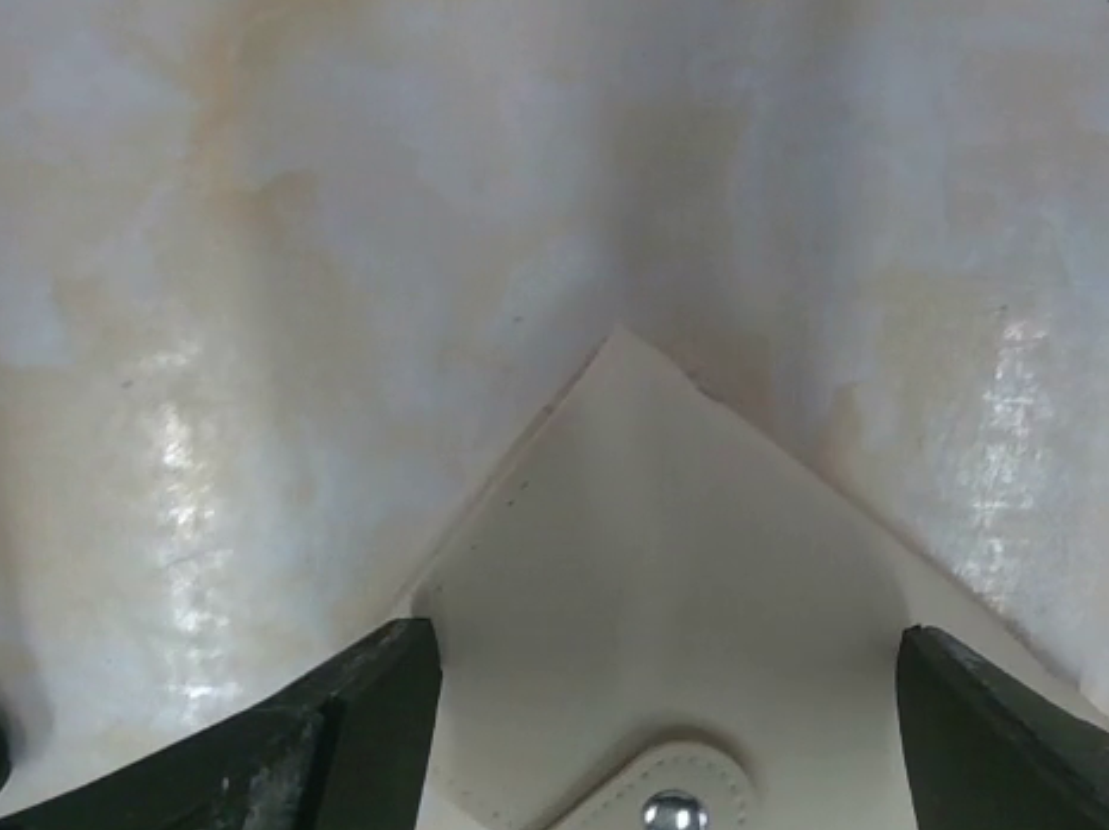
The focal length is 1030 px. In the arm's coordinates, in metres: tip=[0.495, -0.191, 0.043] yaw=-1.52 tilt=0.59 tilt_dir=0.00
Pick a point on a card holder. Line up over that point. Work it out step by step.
Card holder: at (684, 638)
Going straight down, the gripper lands at: (658, 644)
Gap right in the image ≈ 0.003 m
Gap up in the image ≈ 0.001 m
Image right, in the arm's axes = (cos(yaw), sin(yaw)) = (cos(-1.52), sin(-1.52)) = (0.051, -0.999)
Image up, in the arm's axes = (-sin(yaw), cos(yaw)) = (0.999, 0.051)
Move = gap right × image right + gap up × image up = 0.003 × (0.051, -0.999) + 0.001 × (0.999, 0.051) = (0.001, -0.003) m
New position = tip + move = (0.495, -0.191) + (0.001, -0.003) = (0.496, -0.194) m
Distance to move = √(0.001² + (-0.003)²) = 0.003 m
Lined up already (within 0.02 m)? 0.003 < 0.02, so yes
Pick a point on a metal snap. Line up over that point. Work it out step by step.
Metal snap: at (665, 821)
Going straight down, the gripper lands at: (658, 644)
Gap right in the image ≈ 0.001 m
Gap up in the image ≈ -0.028 m
Image right, in the arm's axes = (cos(yaw), sin(yaw)) = (cos(-1.52), sin(-1.52)) = (0.051, -0.999)
Image up, in the arm's axes = (-sin(yaw), cos(yaw)) = (0.999, 0.051)
Move = gap right × image right + gap up × image up = 0.001 × (0.051, -0.999) + (-0.028) × (0.999, 0.051) = (-0.028, -0.002) m
New position = tip + move = (0.495, -0.191) + (-0.028, -0.002) = (0.467, -0.193) m
Distance to move = √((-0.028)² + (-0.002)²) = 0.028 m
Lined up already (within 0.02 m)? 0.028 ≥ 0.02, so no
